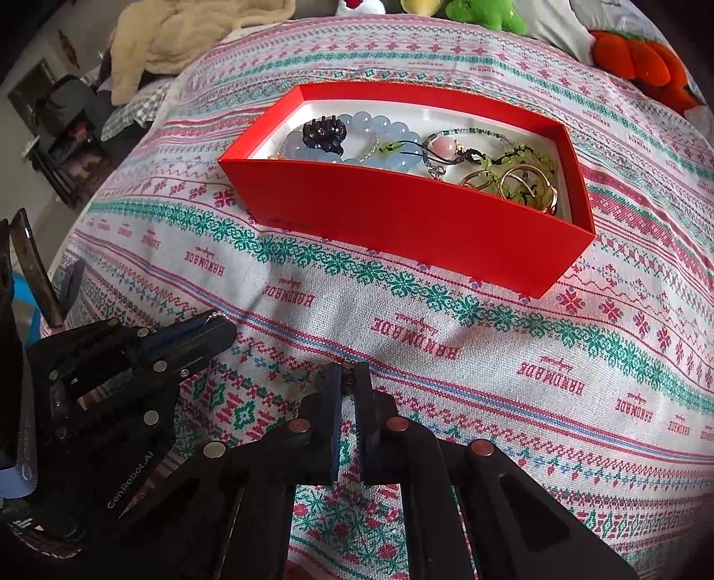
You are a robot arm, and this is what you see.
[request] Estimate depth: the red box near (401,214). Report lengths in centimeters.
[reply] 11.3 cm
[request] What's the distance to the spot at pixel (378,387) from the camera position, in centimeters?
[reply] 11.6 cm
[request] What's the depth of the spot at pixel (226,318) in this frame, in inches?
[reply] 5.7 in
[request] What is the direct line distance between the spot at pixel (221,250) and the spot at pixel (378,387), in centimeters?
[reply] 12.3 cm
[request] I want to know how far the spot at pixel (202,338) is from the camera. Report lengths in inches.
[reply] 4.9 in
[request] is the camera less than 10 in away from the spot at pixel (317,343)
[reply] yes
